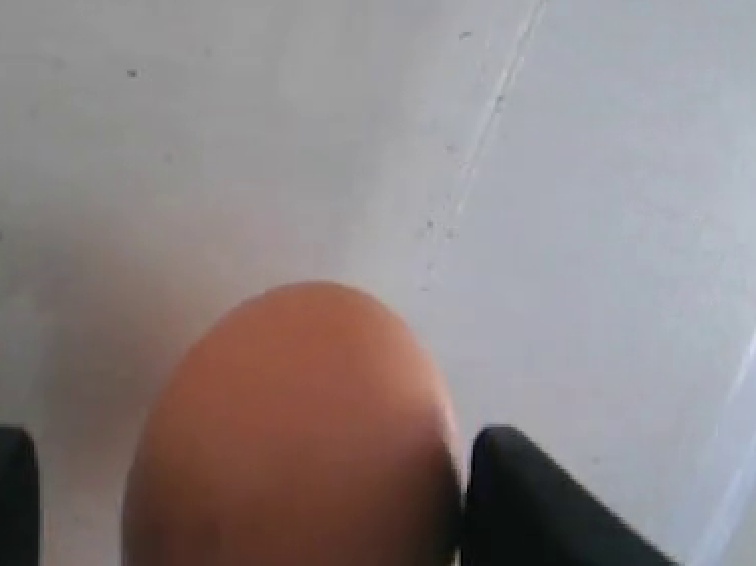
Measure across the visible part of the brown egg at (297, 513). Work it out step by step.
Physical span ≈ 3.8 cm
Opposite edges: (124, 513), (457, 513)
Apparent span = 457 − 124 = 333 px
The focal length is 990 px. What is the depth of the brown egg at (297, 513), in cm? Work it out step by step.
Distance from the camera = focal length × physical span / apparent span = 990 × 3.8 / 333 = 11.3 cm
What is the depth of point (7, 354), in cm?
13.5
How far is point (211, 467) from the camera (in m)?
0.11
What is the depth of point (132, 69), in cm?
12.9
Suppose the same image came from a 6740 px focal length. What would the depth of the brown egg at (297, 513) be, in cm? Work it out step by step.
Distance from the camera = focal length × physical span / apparent span = 6740 × 3.8 / 333 = 76.9 cm
